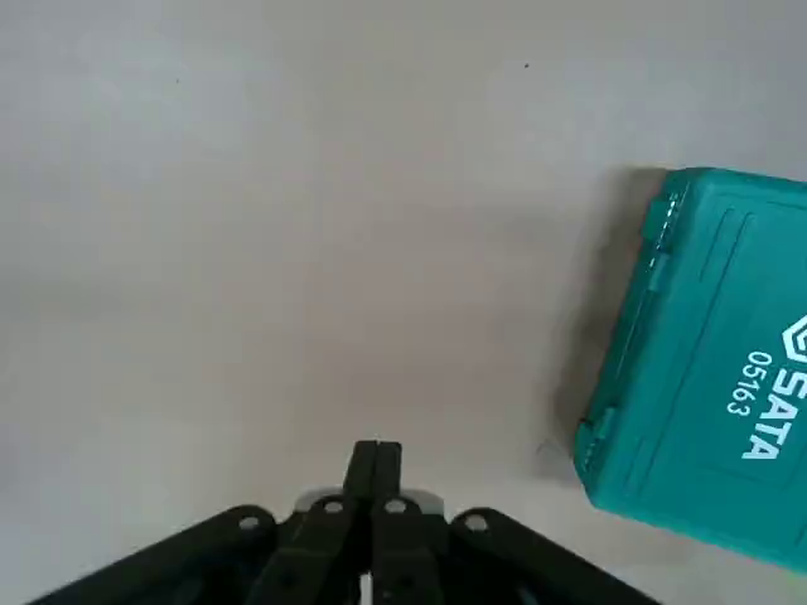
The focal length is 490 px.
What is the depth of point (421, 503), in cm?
11.2
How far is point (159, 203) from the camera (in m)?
0.43
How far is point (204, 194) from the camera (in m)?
0.44
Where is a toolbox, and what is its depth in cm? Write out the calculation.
Pixel: (690, 441)
Endpoints: (690, 169), (690, 535)
Size in pixels = 535 - 169 = 366 px
True size ≈ 33.2 cm
Depth = focal length × true size / size in pixels = 490 × 33.2 / 366 = 44.4 cm
